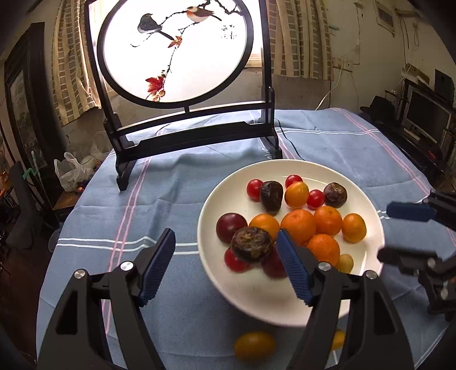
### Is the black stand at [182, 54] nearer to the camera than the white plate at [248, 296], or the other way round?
The white plate.

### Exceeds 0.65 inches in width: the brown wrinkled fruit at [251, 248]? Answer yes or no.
Yes.

